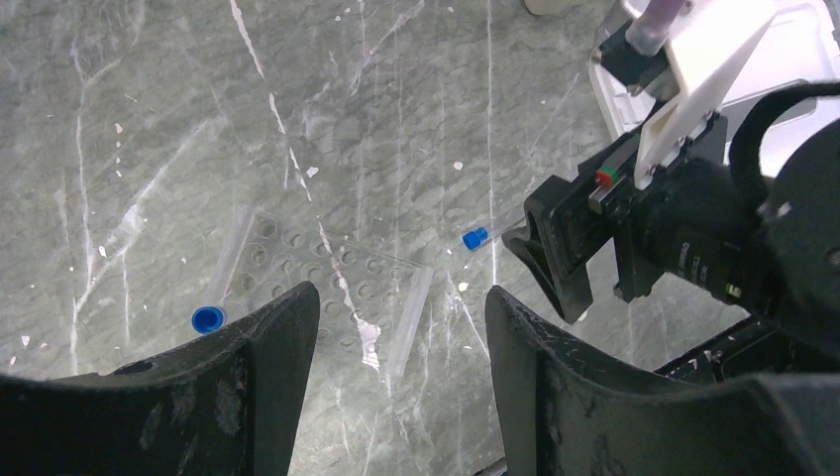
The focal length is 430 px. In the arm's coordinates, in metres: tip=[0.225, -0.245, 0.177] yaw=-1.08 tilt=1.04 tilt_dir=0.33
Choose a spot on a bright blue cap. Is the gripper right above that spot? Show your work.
Bright blue cap: pixel (208, 316)
Going straight down, the gripper lands at: (349, 294)
Offset right in the picture ≈ -0.077 m
Offset up in the picture ≈ -0.013 m
Picture right, in the arm's axes = (cos(yaw), sin(yaw)) = (cos(-1.08), sin(-1.08)) = (0.471, -0.882)
Picture up, in the arm's axes = (-sin(yaw), cos(yaw)) = (0.882, 0.471)
Move = offset right × picture right + offset up × picture up = -0.077 × (0.471, -0.882) + (-0.013) × (0.882, 0.471) = (-0.048, 0.062) m
Target = tip + move = (0.225, -0.245) + (-0.048, 0.062) = (0.177, -0.183) m
Length of the move = √((-0.048)² + 0.062²) = 0.078 m
Lined up (within 0.02 m)? 0.078 ≥ 0.02, so no
